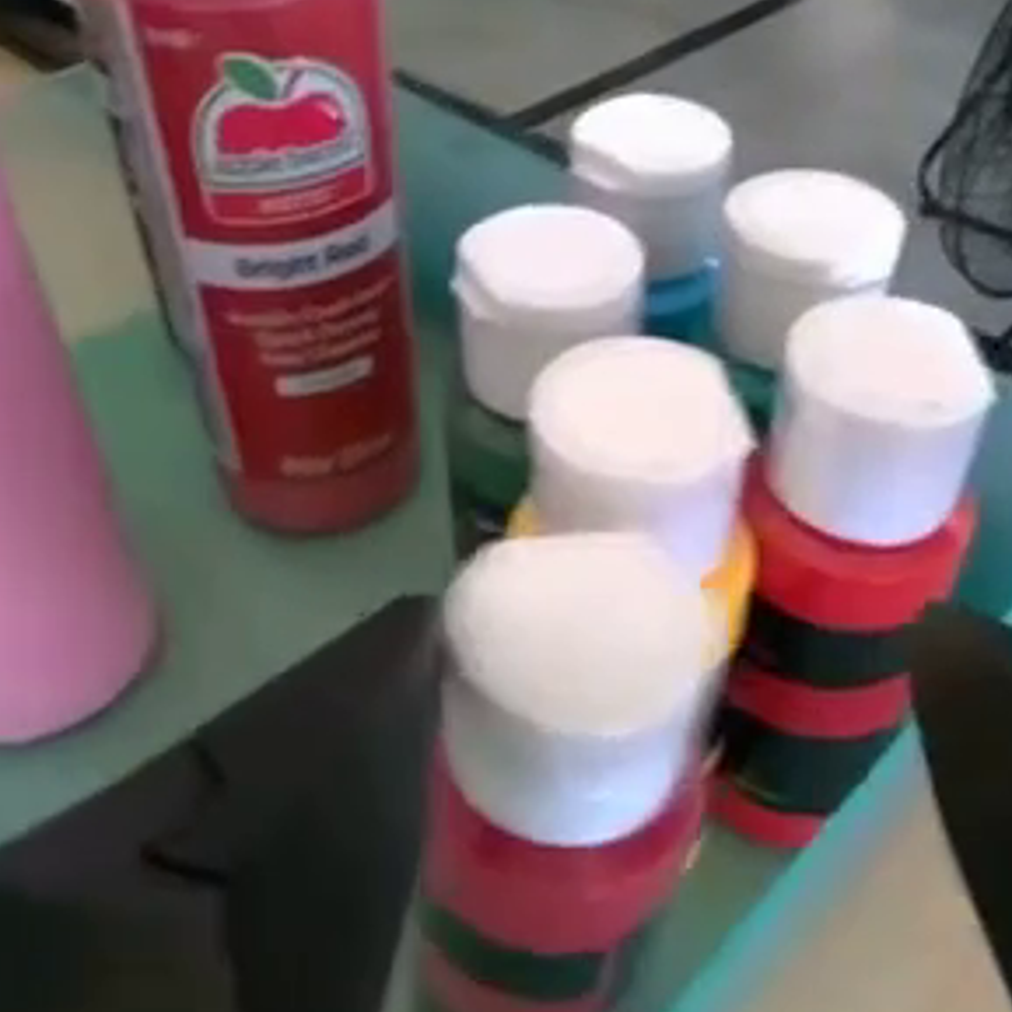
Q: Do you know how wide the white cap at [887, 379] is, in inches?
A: 1.0 inches.
